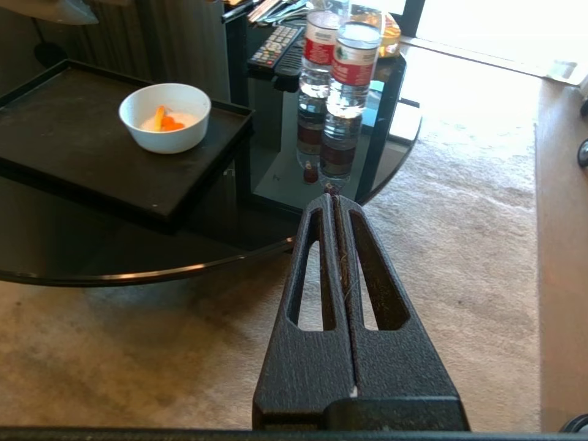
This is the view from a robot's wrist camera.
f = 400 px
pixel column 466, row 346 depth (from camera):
0.857 m.
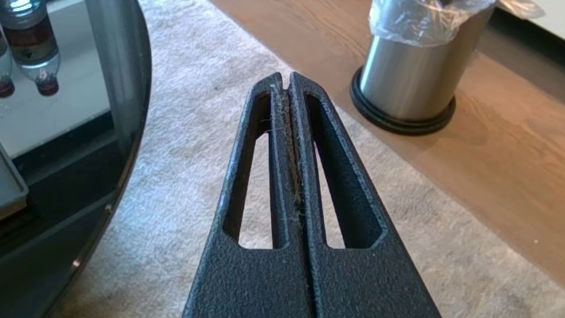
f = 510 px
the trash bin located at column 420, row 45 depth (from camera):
0.897 m.
